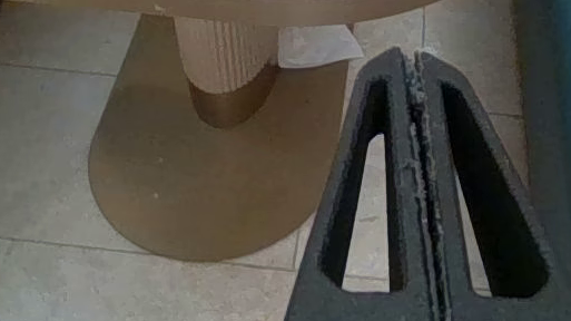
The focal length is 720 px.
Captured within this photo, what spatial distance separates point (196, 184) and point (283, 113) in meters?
0.173

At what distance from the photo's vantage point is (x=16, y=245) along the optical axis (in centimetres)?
100.8

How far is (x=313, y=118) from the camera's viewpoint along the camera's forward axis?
1.092m

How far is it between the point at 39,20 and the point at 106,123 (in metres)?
0.281

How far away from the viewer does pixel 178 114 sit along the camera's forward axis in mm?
1116

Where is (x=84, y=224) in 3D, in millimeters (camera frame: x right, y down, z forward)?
(-275, 86, 1020)

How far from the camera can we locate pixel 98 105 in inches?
44.92

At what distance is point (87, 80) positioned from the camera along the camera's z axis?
1.169 metres

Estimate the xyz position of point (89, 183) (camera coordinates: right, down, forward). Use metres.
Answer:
(-0.279, 0.031, 1.058)

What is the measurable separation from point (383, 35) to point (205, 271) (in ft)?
1.738

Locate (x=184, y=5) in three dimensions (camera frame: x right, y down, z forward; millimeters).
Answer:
(-47, -73, 337)

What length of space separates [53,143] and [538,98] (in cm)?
70.3

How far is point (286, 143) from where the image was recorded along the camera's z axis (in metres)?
1.072

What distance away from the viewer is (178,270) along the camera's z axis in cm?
97.6

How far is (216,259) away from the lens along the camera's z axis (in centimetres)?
97.9

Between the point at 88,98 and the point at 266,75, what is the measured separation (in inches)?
11.35

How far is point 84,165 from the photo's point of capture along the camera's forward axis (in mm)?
1076
